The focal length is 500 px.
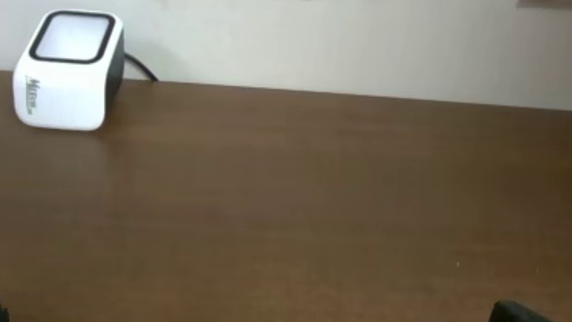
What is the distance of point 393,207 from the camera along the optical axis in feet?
1.44

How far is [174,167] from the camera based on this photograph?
0.45 meters

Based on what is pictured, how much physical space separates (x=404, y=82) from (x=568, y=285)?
1.097 ft

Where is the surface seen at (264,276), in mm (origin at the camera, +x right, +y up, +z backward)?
(-15, -79, -346)

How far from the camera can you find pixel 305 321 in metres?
0.32

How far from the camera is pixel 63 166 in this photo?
0.43 metres

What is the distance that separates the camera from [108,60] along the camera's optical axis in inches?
18.95

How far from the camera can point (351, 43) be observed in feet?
2.02

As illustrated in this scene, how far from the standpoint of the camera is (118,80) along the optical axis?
21.20 inches

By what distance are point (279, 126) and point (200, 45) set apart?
0.502ft

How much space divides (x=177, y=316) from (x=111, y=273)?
0.06m

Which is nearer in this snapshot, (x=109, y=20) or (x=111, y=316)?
(x=111, y=316)

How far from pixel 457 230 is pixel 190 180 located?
22.8 cm

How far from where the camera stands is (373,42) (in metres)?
0.62

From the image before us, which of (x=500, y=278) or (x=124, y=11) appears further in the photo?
(x=124, y=11)

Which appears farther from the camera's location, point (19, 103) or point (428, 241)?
point (19, 103)

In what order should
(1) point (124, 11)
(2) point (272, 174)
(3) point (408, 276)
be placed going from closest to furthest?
(3) point (408, 276)
(2) point (272, 174)
(1) point (124, 11)

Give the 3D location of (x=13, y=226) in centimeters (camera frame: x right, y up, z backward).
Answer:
(-20.3, -4.9, -35.5)

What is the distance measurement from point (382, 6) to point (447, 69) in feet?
0.40

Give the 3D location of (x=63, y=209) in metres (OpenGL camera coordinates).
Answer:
(-0.175, -0.038, -0.380)

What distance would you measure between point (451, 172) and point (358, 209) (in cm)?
13.0

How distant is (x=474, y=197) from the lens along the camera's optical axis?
470 millimetres

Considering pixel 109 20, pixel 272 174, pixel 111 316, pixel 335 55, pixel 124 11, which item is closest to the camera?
pixel 111 316
